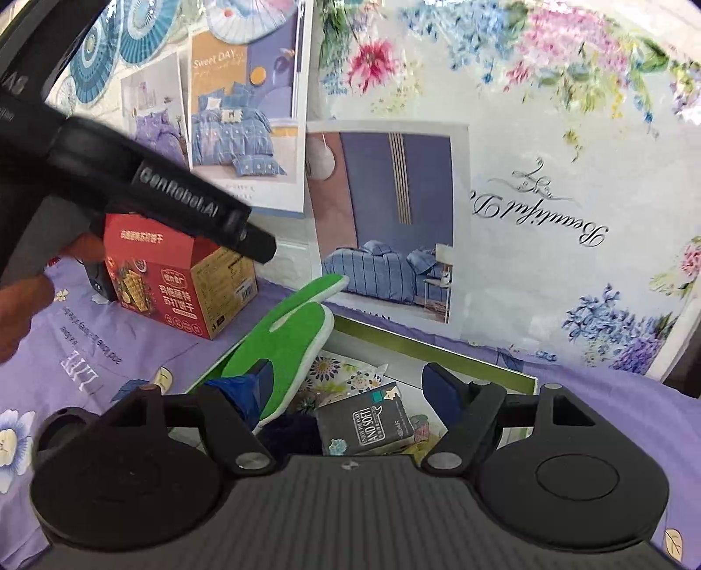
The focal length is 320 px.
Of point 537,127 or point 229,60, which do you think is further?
point 229,60

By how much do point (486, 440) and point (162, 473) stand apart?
70 mm

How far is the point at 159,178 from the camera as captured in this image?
0.099 m

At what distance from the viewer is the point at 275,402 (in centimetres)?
23.3

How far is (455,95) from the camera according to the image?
0.825ft

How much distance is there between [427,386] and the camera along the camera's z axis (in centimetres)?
12.3

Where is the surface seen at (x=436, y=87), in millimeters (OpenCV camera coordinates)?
(79, -184, 256)

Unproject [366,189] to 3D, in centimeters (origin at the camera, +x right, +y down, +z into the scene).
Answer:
(1.5, -10.0, 32.8)

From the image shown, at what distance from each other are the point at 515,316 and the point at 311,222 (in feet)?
0.879

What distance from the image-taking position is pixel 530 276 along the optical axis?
0.305 metres

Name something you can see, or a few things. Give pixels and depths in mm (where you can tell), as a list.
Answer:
- dark tissue pack (368, 423): 207 mm
- purple floral bedsheet (88, 351): 363 mm
- box (438, 347)

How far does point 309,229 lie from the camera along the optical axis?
406 mm

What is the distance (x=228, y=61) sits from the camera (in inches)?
12.51

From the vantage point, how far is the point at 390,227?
34.2cm

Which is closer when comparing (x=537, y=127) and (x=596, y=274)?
(x=537, y=127)

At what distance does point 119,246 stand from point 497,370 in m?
0.508

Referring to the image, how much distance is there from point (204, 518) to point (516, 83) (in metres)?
0.328

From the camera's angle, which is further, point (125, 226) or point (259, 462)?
point (125, 226)
